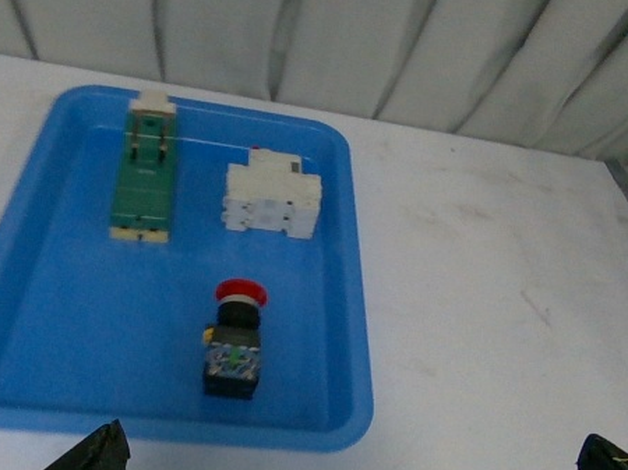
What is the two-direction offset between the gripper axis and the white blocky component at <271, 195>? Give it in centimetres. Left 2.6 cm; down 7.0 cm
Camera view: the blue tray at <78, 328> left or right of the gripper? Left
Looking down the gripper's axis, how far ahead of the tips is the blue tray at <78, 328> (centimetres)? 24.7 cm
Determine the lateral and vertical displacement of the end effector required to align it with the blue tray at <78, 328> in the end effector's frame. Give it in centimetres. Left 15.6 cm; down 13.0 cm
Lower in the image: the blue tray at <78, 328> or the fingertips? The fingertips
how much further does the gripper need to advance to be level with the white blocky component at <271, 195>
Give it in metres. 0.345 m
